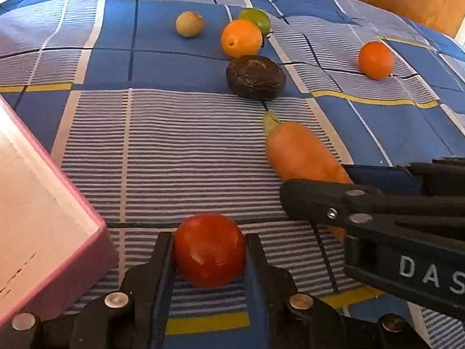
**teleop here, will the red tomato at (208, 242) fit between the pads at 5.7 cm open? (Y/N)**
Y

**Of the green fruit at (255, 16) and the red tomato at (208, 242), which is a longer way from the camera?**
The green fruit

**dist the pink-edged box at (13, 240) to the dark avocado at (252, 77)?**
17.3 cm

